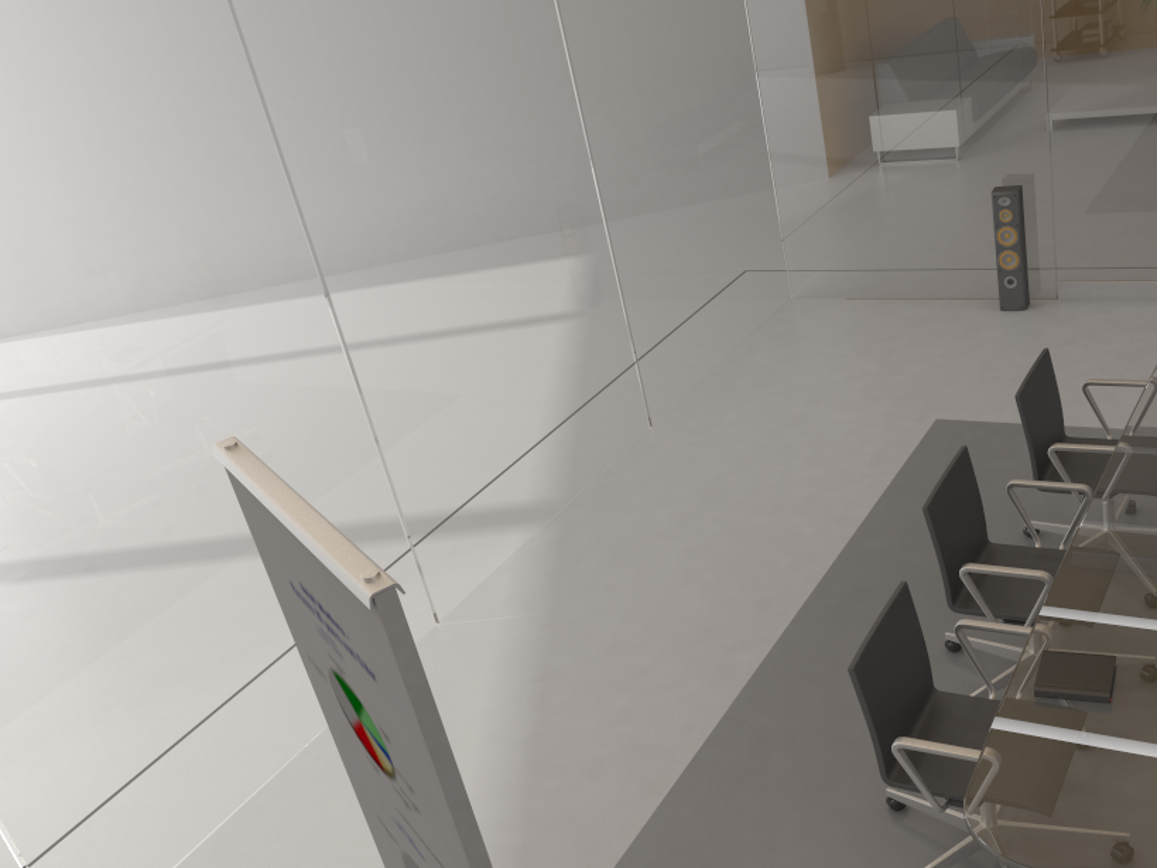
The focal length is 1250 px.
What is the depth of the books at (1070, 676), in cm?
316.0
